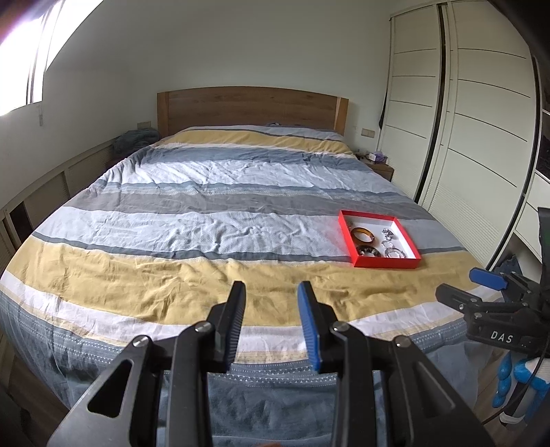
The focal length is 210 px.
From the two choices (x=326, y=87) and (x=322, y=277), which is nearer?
(x=322, y=277)

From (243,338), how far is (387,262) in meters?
0.38

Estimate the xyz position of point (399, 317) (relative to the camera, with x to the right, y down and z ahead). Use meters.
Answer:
(0.259, 0.174, 0.348)

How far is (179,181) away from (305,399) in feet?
2.84

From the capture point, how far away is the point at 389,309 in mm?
364

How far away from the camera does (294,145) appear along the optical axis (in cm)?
152.0

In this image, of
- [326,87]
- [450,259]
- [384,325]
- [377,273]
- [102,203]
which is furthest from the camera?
[326,87]

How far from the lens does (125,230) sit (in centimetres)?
50.0

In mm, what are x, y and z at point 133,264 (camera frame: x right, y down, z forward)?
(-318, 75, 405)

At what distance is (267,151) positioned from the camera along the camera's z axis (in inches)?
51.98

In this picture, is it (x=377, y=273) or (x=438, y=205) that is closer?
(x=377, y=273)

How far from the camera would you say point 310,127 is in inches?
71.39

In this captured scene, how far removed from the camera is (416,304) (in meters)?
0.37

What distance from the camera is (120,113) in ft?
4.78

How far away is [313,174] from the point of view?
101.2cm

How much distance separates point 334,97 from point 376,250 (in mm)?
1832

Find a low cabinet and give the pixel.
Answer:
(52, 186)

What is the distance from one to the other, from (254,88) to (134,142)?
1221 millimetres
